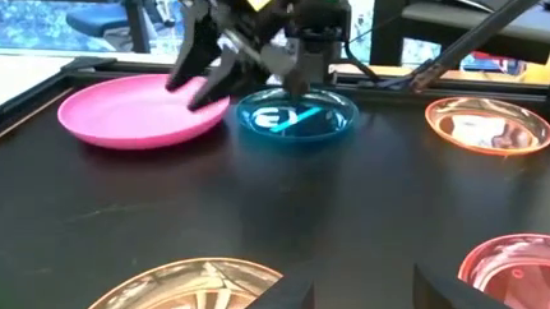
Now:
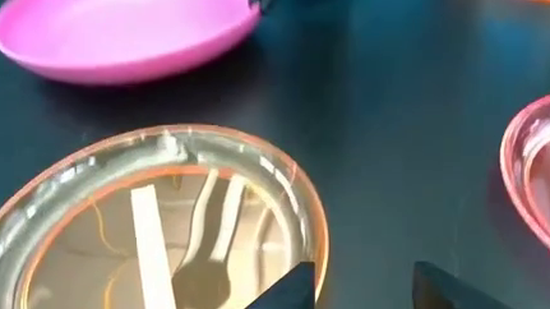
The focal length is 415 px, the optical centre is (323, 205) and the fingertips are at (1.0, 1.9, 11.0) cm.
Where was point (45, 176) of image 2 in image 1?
[116, 291]
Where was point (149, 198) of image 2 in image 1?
out of view
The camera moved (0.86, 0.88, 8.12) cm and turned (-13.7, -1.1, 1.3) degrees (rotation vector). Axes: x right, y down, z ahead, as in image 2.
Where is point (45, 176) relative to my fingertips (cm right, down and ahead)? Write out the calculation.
Match in image 1: (116, 291)
Lens distortion: small
With the camera's turn undone = (116, 291) rotated by (13.7, 1.1, -1.3) degrees = (131, 195)
Shift in x = 131 - 45 = 86 px
Pixels from centre = 131 - 323 = -192 px
Depth = (focal length * move right - pixels from centre * move ahead) / shift = (415 * 0.86 - (-192) * 8.12) / 86 = (356.9 - (-1559.04)) / 86 = 1915.94 / 86 = 22.3 cm
Right of the camera ≈ -15.2 cm
Down from the camera ≈ -1.6 cm
From the fingertips = (right, down, depth) - fingertips = (-15.2, -1.6, 22.3) - (1.0, 1.9, 11.0) = (-16.2, -3.5, 11.3) cm
Between the fingers? no
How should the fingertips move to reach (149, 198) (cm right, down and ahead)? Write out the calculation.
Match in image 1: out of view, so can't triangulate
Depth ≈ 22.2 cm
Right of the camera = (x - centre x) * depth / focal length = (149 - 323) * 22.2 / 415 = -9.3 cm
Down from the camera = (y - centre y) * depth / focal length = (198 - 205) * 22.2 / 415 = -0.4 cm
From the fingertips = (right, down, depth) - fingertips = (-9.3, -0.4, 22.2) - (1.0, 1.9, 11.0) = (-10.3, -2.3, 11.2) cm
Between the fingers? no
